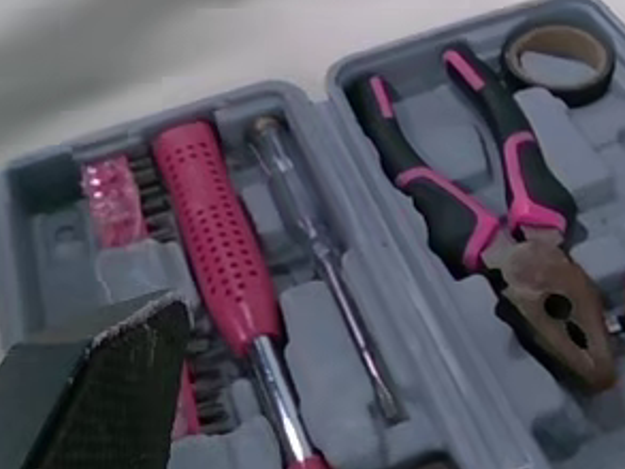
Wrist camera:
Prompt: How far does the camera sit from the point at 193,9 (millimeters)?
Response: 396 mm

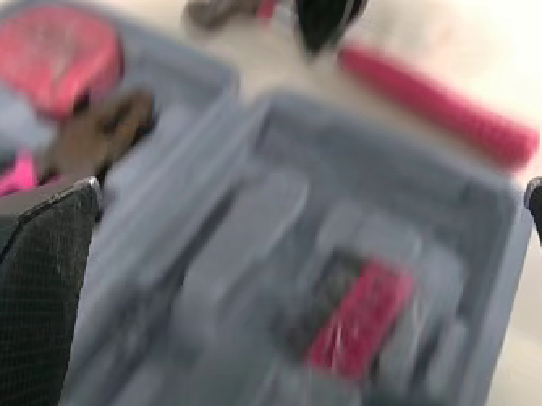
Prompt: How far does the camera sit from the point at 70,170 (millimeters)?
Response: 228 mm

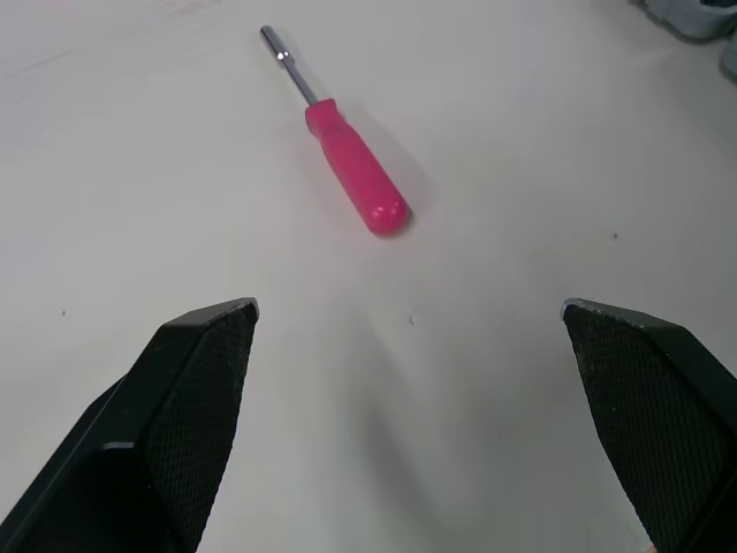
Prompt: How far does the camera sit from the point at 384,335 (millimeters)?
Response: 184 mm

